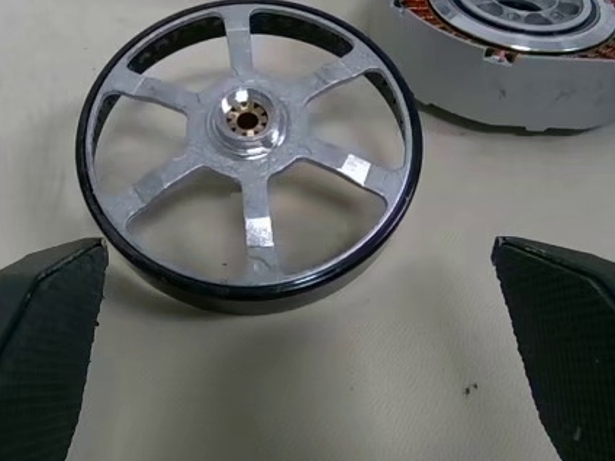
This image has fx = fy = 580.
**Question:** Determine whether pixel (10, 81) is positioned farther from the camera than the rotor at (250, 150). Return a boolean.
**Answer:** True

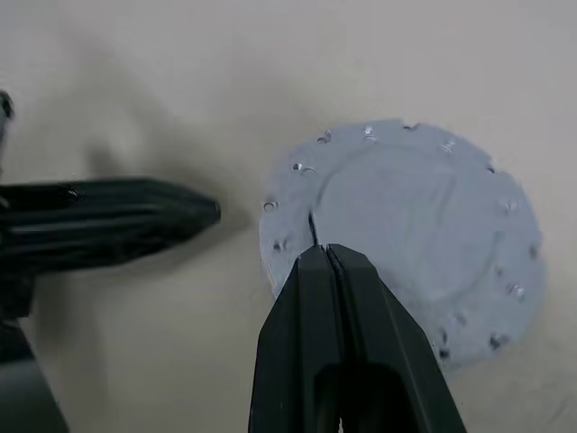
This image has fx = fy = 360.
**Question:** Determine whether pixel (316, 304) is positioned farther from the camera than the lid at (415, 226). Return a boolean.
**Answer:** False

